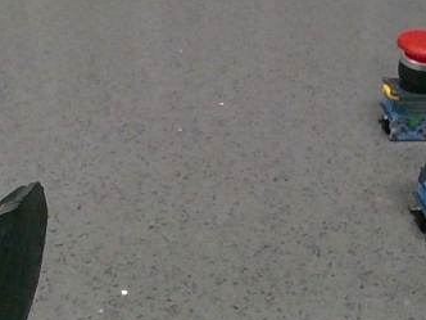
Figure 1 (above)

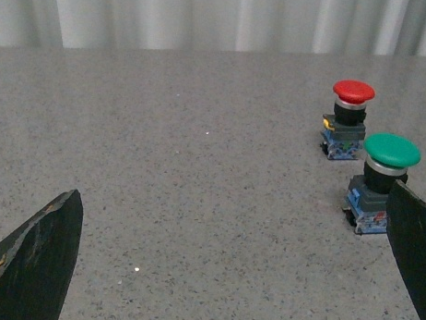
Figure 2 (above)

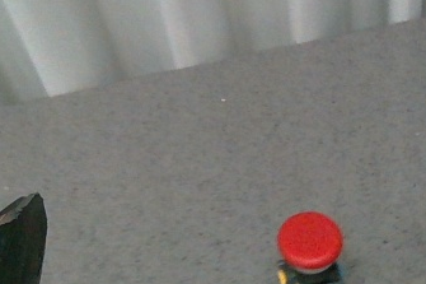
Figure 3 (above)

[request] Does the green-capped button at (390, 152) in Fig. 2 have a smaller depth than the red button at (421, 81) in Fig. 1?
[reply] Yes
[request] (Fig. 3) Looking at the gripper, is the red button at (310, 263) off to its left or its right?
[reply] right
